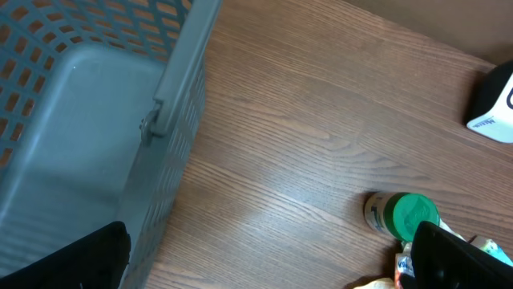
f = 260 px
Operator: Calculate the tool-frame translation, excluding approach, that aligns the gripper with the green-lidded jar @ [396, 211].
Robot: You'd move 184 mm right and 157 mm down.
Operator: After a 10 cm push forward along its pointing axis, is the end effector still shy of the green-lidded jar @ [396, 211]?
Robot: yes
